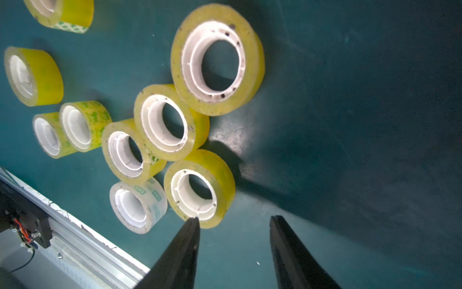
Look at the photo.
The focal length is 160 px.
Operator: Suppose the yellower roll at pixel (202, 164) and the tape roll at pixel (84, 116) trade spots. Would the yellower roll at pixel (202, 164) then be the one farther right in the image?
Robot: No
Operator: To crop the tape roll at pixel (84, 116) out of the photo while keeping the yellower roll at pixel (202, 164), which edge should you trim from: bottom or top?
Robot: Top
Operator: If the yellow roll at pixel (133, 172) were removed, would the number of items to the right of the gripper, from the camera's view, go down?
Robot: No
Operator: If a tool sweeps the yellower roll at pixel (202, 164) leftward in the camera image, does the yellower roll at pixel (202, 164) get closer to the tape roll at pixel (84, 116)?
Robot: Yes
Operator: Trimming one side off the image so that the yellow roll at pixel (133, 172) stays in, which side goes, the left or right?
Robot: Right
